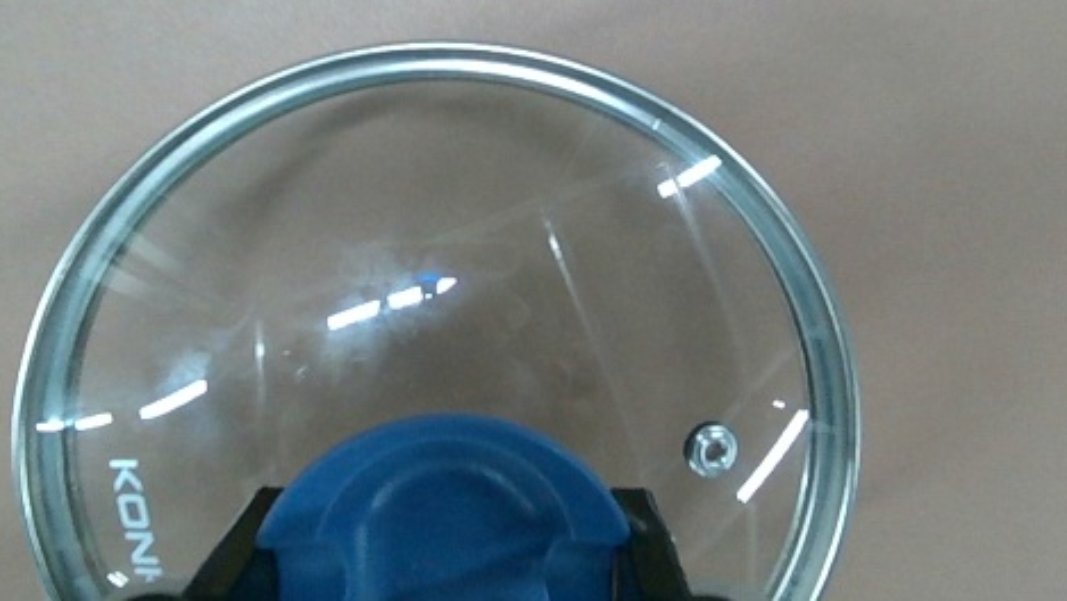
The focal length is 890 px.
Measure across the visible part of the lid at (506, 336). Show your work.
True span ≈ 17.1 cm
Endpoints: (33, 332), (845, 340)
Apparent span = √((845 − 33)² + (340 − 332)²) = 812 px
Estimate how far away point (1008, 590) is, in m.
0.284
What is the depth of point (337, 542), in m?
0.136
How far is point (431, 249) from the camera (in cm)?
24.0
